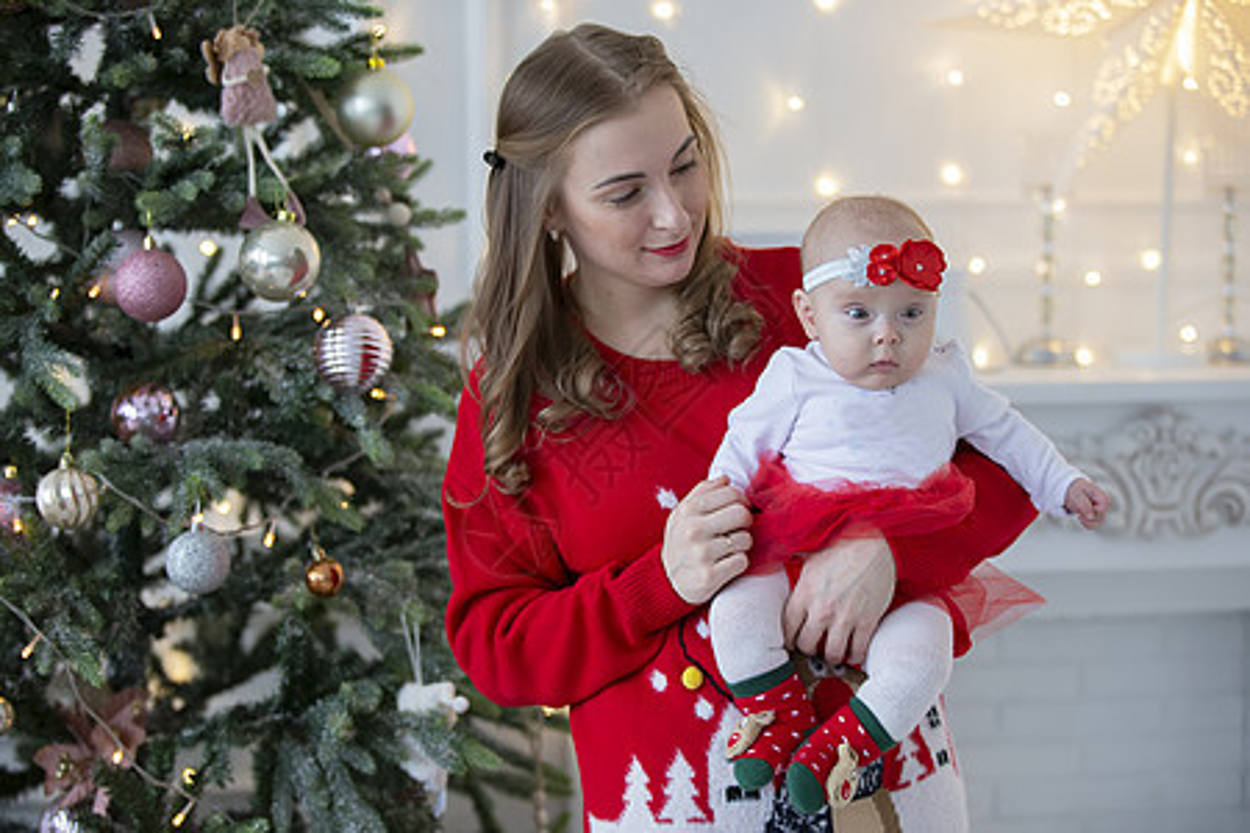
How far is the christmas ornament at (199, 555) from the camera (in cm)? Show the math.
Edge pixels: (198, 522), (198, 595)
Actual span ~ 10.2 cm
Apparent span = 595 - 522 = 73 px
Focal length ~ 1330 px
Depth = focal length * actual span / apparent span = 1330 * 10.2 / 73 = 185.8 cm
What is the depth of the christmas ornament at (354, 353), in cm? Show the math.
Edge pixels: (358, 313), (358, 393)
Actual span ~ 11.6 cm
Apparent span = 393 - 313 = 80 px
Depth = focal length * actual span / apparent span = 1330 * 11.6 / 80 = 192.8 cm
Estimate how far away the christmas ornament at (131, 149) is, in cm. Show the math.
Edge pixels: (128, 120), (128, 172)
Actual span ~ 7.6 cm
Apparent span = 172 - 120 = 52 px
Depth = focal length * actual span / apparent span = 1330 * 7.6 / 52 = 194.4 cm
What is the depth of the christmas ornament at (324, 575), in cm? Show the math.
Edge pixels: (321, 548), (321, 596)
Actual span ~ 7.2 cm
Apparent span = 596 - 548 = 48 px
Depth = focal length * actual span / apparent span = 1330 * 7.2 / 48 = 199.5 cm
